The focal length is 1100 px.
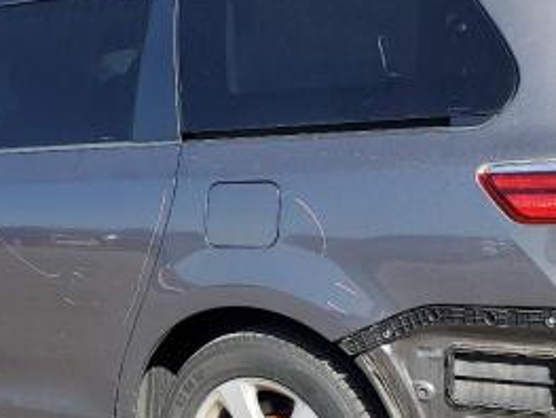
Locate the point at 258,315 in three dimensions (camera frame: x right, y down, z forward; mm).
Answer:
(-58, 322, 3303)

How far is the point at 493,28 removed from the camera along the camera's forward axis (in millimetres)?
3030

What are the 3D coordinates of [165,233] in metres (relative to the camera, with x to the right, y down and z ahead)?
(-0.34, 0.07, 3.36)

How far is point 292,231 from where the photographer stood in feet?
10.4

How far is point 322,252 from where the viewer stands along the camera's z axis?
3.11m

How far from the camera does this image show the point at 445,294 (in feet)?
9.60

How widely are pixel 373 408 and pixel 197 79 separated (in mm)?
1170

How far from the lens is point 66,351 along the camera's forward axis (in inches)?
143

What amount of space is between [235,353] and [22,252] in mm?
873

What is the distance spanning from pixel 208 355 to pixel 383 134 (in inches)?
34.2

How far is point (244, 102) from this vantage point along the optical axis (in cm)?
339

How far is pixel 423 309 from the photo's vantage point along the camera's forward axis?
296 centimetres

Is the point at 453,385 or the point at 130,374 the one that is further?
the point at 130,374

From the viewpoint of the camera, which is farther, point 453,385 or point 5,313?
point 5,313

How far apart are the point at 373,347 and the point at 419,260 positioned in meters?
0.28

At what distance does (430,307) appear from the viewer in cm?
295

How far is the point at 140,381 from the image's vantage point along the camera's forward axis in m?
3.50

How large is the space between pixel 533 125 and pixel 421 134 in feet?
0.99

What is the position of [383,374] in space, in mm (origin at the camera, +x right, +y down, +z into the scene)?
(290, 458, 3031)

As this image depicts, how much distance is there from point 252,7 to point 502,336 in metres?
1.30

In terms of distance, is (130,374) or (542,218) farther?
(130,374)
